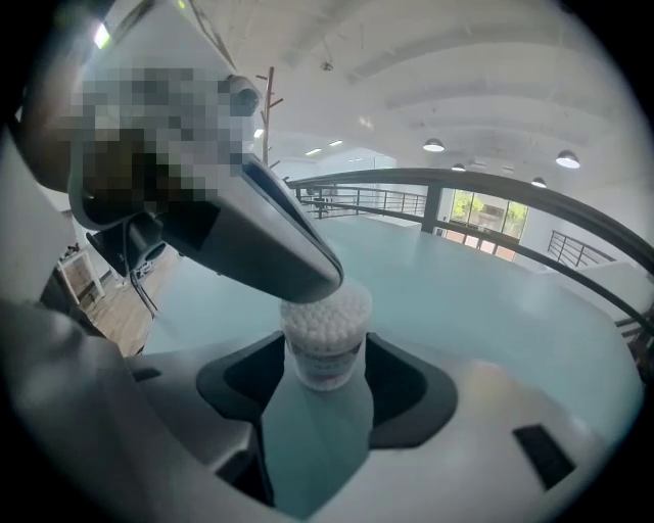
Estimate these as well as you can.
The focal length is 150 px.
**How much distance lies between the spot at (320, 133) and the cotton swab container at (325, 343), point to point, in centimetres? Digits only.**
466

